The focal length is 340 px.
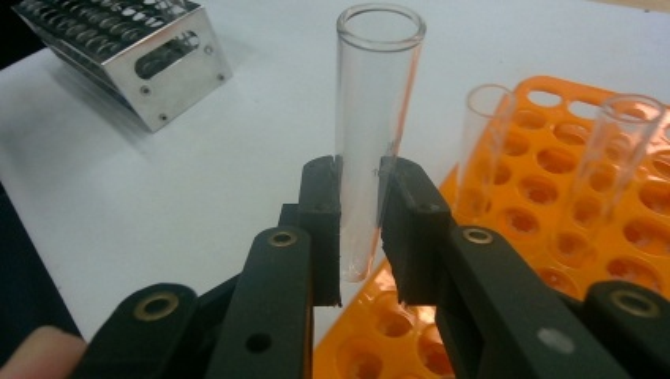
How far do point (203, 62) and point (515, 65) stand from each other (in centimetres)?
28.4

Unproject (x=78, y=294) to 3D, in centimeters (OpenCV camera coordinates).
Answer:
(-17.1, 7.0, 22.7)

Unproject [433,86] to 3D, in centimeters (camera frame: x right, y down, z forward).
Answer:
(8.6, -9.0, 29.5)

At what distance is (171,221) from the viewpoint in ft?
0.826

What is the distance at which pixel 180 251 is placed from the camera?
234 millimetres

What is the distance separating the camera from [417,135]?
26.3cm

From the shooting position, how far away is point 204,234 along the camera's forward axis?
0.240 m

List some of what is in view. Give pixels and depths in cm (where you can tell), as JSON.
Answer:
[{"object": "clear test tube", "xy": [373, 119]}, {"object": "orange rack", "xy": [552, 190], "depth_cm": 16.3}]

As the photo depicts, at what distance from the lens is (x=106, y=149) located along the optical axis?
317mm

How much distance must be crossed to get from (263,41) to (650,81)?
14.04 inches

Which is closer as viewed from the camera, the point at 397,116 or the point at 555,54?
the point at 397,116

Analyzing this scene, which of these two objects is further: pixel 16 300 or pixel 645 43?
pixel 645 43

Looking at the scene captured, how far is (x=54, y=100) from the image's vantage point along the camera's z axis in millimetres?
384

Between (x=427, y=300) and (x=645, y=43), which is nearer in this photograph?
(x=427, y=300)

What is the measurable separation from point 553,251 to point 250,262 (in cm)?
13.4

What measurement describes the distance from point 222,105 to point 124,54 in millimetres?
87

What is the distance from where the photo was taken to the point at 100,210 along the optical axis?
270 millimetres

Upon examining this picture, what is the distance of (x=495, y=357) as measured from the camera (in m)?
0.054
